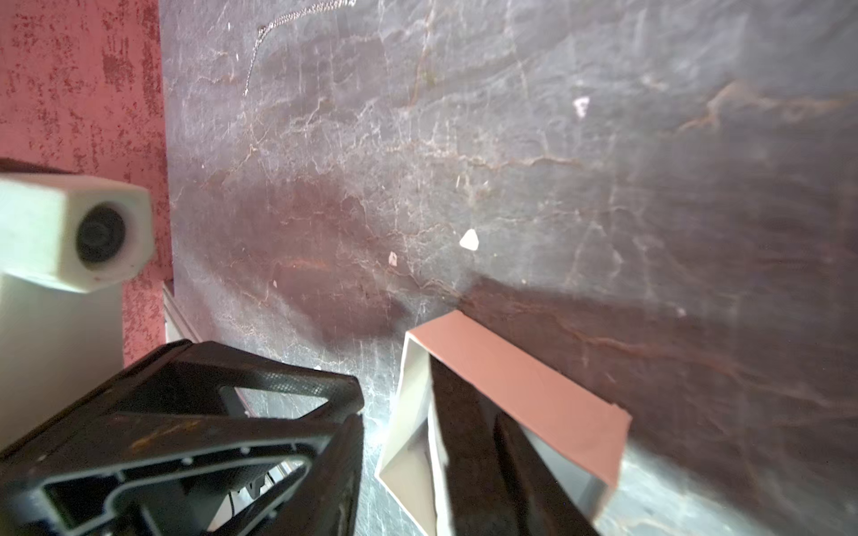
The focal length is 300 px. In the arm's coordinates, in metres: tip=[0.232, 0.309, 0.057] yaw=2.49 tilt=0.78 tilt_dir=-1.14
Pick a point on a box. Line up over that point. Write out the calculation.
Box: at (510, 371)
Spot straight below the gripper: (496, 378)
Gap right in the picture ≈ 0.013 m
Gap up in the picture ≈ 0.013 m
Picture right, in the arm's axes = (cos(yaw), sin(yaw)) = (cos(2.49), sin(2.49)) = (-0.795, 0.606)
Picture up, in the arm's axes = (-sin(yaw), cos(yaw)) = (-0.606, -0.795)
Move = gap right × picture right + gap up × picture up = 0.013 × (-0.795, 0.606) + 0.013 × (-0.606, -0.795) = (-0.018, -0.002) m
Target = tip + move = (0.232, 0.309) + (-0.018, -0.002) = (0.214, 0.307) m
Length of the move = √((-0.018)² + (-0.002)²) = 0.018 m
Lined up before moving (within 0.02 m)? 0.018 < 0.02, so yes
